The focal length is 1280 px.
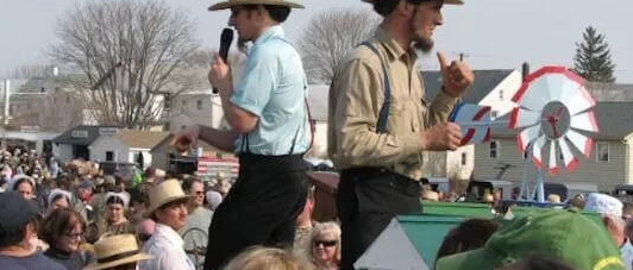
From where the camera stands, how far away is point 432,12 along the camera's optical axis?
528cm

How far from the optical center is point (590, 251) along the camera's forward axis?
2.92m

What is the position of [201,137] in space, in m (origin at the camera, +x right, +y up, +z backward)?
(-0.50, -0.01, -5.52)

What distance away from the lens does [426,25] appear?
17.3 feet

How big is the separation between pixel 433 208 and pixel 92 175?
26.0 meters

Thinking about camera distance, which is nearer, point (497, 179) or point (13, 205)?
point (13, 205)

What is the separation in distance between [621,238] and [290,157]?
15.3 feet

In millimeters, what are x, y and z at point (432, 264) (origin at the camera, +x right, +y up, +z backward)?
(377, -422, -4157)

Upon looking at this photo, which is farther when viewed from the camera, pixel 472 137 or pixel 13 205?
pixel 472 137

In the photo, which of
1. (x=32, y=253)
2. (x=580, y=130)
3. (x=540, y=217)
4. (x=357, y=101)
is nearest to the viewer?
(x=540, y=217)

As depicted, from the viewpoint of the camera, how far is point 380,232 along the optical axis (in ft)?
17.1

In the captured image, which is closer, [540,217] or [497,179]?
[540,217]

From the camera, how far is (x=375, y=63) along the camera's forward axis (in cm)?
510

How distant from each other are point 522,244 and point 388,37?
7.93 ft

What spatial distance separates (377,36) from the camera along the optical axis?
5284 mm

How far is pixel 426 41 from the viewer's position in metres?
5.28

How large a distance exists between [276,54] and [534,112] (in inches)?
302

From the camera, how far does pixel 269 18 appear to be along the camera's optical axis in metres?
5.22

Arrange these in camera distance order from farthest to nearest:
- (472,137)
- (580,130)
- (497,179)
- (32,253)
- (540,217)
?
(497,179), (580,130), (472,137), (32,253), (540,217)

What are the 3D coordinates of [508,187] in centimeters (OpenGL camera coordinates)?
(680, -185, -4526)

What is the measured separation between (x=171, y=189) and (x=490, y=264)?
18.8 feet

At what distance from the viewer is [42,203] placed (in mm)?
19742

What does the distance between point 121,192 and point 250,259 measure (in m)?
14.2
